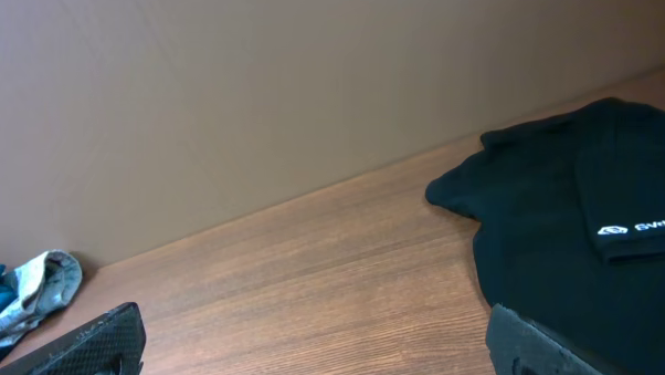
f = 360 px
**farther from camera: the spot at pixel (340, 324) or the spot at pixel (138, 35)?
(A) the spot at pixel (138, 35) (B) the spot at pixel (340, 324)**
A

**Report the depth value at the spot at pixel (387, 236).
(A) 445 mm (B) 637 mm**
A

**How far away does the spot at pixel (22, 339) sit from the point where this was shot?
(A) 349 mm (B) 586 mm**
B

